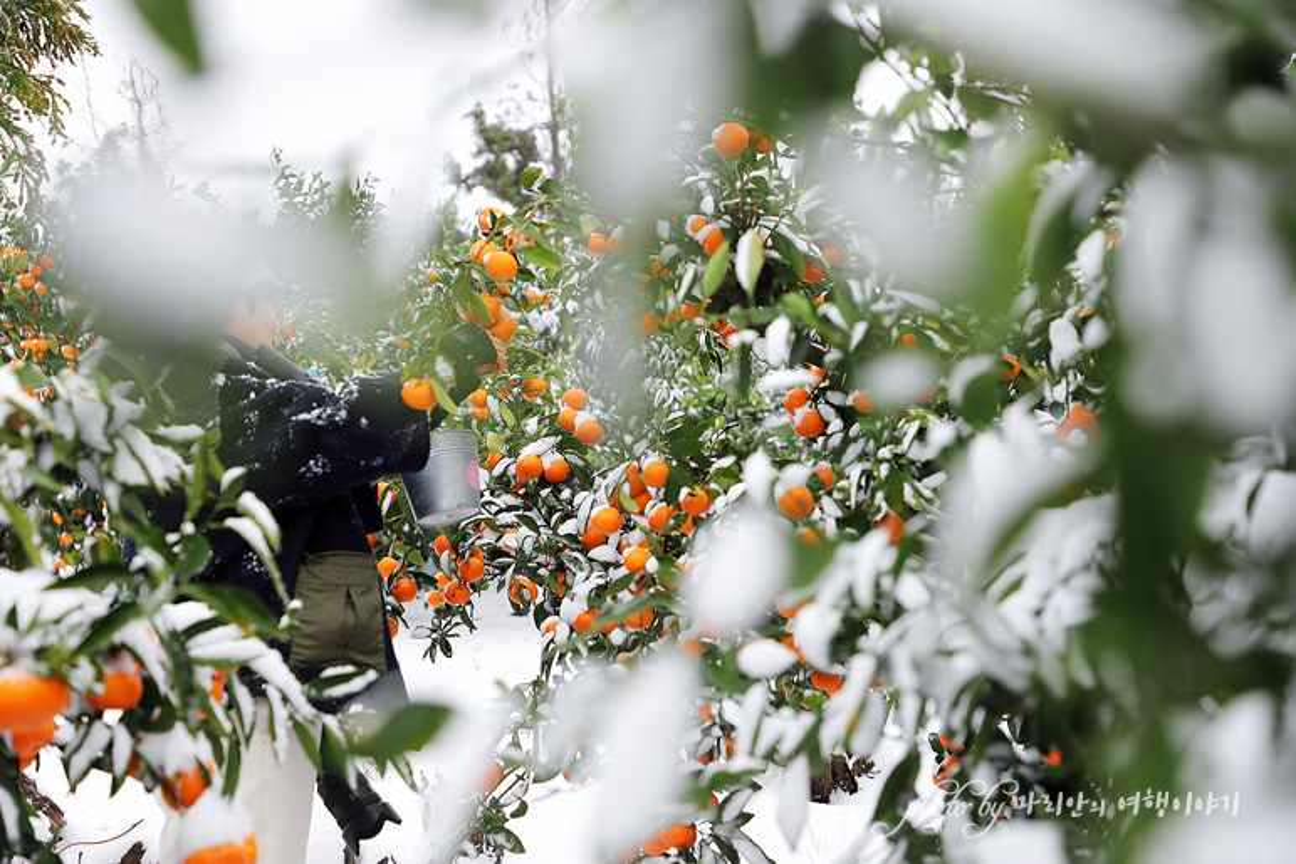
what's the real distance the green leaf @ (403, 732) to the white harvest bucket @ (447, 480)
1.88 metres
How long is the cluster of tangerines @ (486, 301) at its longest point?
0.42 metres
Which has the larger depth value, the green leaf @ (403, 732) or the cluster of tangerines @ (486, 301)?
the cluster of tangerines
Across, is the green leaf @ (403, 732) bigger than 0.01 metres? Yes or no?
yes
